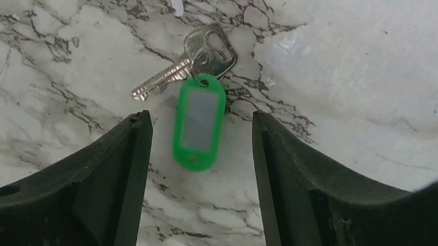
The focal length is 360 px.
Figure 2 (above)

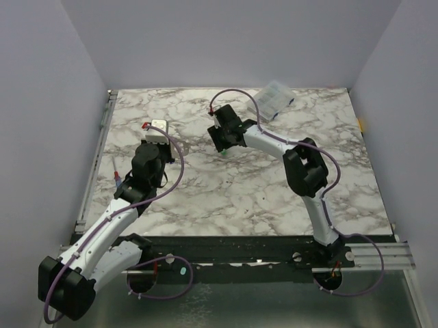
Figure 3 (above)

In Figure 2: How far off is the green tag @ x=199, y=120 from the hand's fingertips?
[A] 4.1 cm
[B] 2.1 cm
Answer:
B
